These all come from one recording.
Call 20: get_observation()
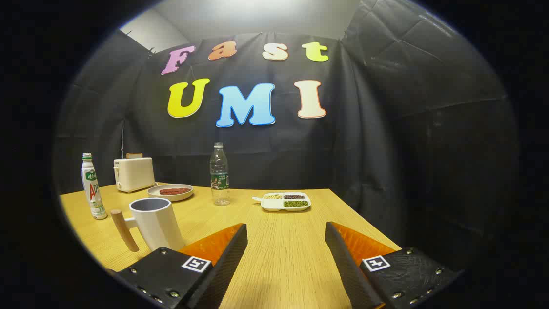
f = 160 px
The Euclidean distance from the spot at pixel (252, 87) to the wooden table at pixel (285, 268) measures 977 millimetres.
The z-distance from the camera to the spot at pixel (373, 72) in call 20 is 632 millimetres.
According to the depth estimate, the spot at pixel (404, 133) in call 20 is 501 millimetres from the camera.
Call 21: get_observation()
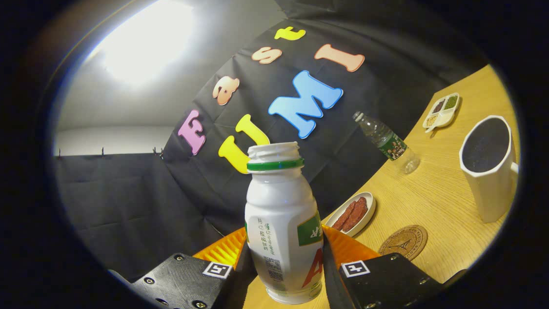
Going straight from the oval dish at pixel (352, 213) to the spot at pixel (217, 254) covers 332 millimetres.
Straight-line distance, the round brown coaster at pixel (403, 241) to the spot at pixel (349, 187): 594 millimetres.
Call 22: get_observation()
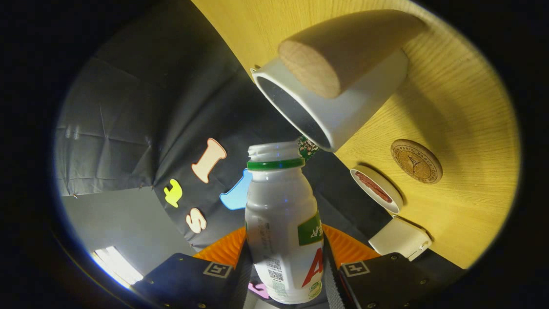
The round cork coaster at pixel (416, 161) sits 132 millimetres from the camera.
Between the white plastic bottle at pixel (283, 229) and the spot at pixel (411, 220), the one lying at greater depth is the spot at pixel (411, 220).
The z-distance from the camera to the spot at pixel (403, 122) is 113 millimetres.
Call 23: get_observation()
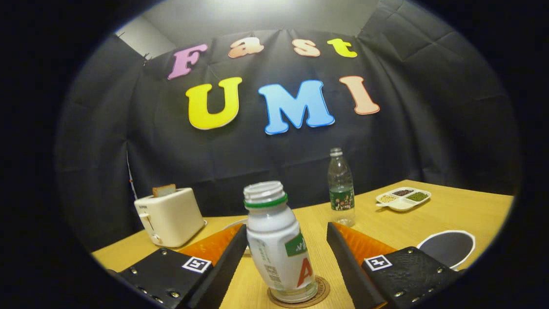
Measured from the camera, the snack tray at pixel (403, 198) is 326 millimetres away.
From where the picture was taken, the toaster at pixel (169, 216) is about 315 millimetres away.
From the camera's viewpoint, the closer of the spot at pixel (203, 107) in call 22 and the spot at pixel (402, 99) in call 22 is the spot at pixel (402, 99) in call 22.
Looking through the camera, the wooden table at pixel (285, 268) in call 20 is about 184 millimetres away.
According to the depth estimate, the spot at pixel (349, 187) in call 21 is 690 millimetres from the camera.
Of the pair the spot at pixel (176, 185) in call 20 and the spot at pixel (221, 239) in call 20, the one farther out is the spot at pixel (176, 185) in call 20.
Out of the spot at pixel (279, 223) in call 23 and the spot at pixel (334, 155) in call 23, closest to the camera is the spot at pixel (279, 223) in call 23.
